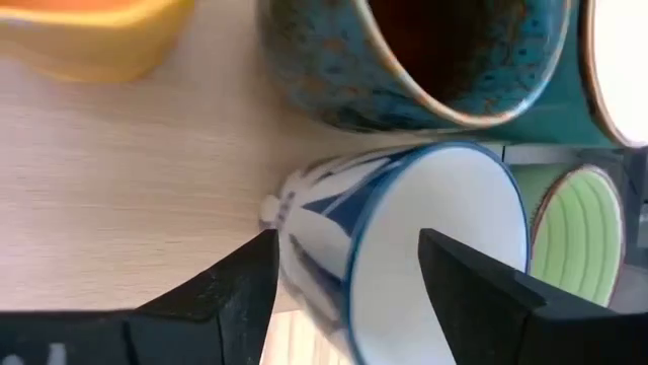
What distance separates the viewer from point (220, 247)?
0.582ft

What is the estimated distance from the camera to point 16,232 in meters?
0.136

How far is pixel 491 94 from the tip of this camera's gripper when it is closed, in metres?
0.075

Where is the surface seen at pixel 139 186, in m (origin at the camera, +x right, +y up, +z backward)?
(-0.088, -0.001, -0.157)

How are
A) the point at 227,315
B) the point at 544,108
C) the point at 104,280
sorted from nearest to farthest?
1. the point at 227,315
2. the point at 544,108
3. the point at 104,280

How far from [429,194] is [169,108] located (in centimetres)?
12.9

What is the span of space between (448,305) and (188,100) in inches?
5.78

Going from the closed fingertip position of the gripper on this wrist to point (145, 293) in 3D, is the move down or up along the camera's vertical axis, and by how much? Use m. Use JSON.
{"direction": "down", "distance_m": 0.036}

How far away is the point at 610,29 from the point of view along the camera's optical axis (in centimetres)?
11.8

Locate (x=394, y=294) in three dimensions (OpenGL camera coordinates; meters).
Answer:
(0.023, -0.035, -0.103)

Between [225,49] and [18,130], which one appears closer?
[18,130]

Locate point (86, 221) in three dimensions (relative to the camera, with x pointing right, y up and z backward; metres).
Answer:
(-0.107, -0.017, -0.148)

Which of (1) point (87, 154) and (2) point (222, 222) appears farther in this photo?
(2) point (222, 222)

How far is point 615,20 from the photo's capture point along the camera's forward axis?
11.9 cm

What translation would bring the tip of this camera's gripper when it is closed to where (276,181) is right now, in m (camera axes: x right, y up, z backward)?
(-0.037, 0.019, -0.080)

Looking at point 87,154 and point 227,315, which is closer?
point 227,315

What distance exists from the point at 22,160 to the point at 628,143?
251 mm

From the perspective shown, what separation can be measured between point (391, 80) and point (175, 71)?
0.119 metres

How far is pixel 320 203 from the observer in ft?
0.387

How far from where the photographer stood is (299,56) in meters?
0.116

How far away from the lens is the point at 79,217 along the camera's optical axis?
14.6 cm

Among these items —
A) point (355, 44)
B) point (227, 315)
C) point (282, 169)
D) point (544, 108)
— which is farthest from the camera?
point (282, 169)

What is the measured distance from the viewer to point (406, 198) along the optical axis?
0.332 ft

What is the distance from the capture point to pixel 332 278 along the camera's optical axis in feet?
0.326

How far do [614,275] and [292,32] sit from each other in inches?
7.80

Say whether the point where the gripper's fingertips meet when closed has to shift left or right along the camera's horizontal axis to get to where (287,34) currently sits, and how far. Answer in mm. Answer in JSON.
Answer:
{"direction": "left", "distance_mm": 23}

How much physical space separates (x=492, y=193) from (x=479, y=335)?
5.9 centimetres
